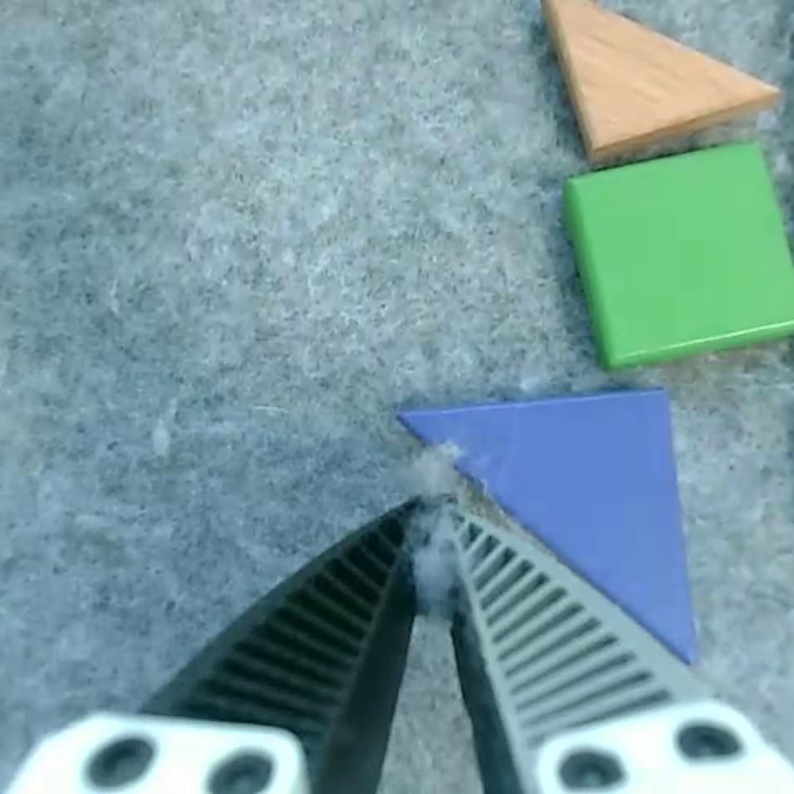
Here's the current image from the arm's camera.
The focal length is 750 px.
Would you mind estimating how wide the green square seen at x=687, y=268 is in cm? Best guess: 3.5 centimetres.
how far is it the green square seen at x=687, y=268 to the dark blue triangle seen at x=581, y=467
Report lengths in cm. Just about 3.9 centimetres.
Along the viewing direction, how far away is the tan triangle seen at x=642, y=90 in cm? Approximately 13.4 centimetres.
